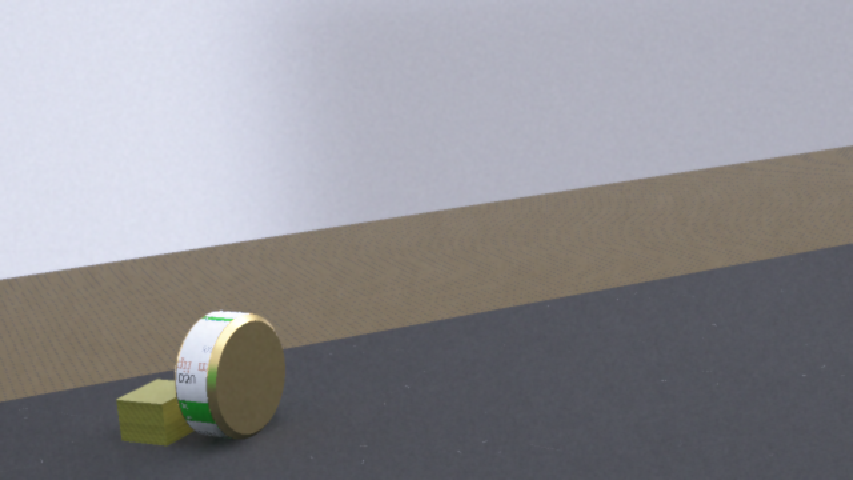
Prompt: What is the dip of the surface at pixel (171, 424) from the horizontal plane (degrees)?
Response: 89

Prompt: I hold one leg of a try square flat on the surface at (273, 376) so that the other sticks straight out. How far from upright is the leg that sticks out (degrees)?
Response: 90

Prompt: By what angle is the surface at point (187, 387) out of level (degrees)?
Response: 84

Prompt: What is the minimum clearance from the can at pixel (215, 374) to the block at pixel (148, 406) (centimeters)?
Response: 1.6

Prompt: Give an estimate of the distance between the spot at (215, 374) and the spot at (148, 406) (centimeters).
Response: 6.9

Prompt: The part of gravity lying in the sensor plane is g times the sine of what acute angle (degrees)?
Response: 78

